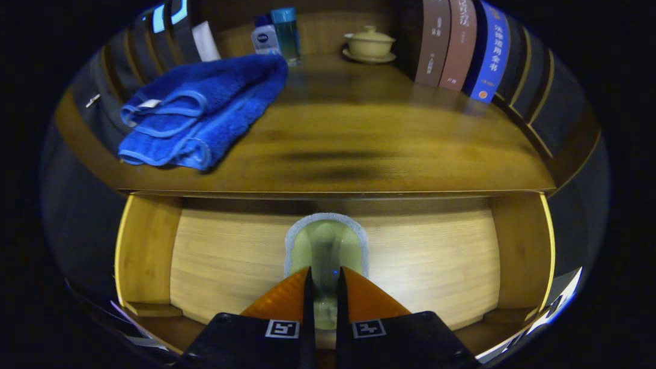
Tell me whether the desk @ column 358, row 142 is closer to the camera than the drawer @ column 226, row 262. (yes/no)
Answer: yes
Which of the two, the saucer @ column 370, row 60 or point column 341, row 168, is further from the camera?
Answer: Of the saucer @ column 370, row 60 and point column 341, row 168, the one farther from the camera is the saucer @ column 370, row 60.
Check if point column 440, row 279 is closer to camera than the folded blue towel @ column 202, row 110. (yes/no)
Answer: no
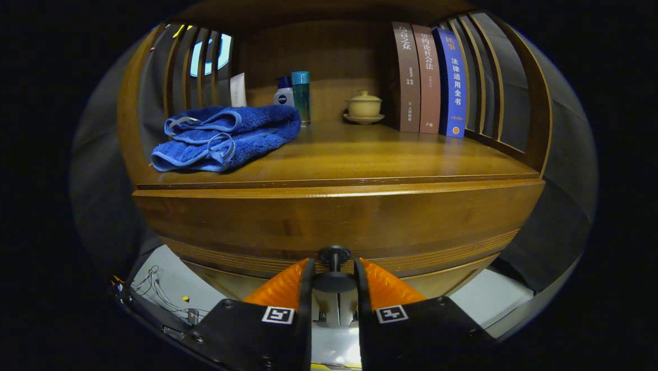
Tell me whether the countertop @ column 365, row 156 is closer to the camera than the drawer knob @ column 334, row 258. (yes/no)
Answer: no
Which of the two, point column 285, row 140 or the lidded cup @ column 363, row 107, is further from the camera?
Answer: Of point column 285, row 140 and the lidded cup @ column 363, row 107, the one farther from the camera is the lidded cup @ column 363, row 107.
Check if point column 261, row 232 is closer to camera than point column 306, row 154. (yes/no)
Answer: yes
